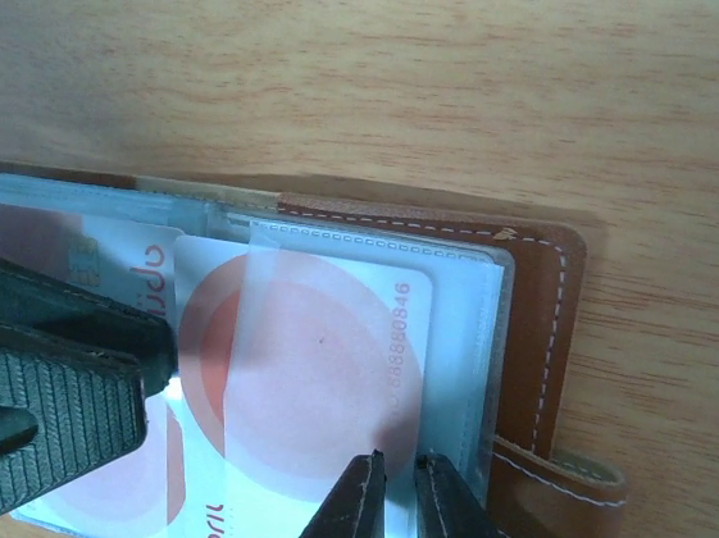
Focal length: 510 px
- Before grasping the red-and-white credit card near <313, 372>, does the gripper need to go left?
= yes
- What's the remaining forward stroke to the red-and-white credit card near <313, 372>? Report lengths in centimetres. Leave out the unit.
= 1.0
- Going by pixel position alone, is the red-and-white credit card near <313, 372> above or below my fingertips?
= above
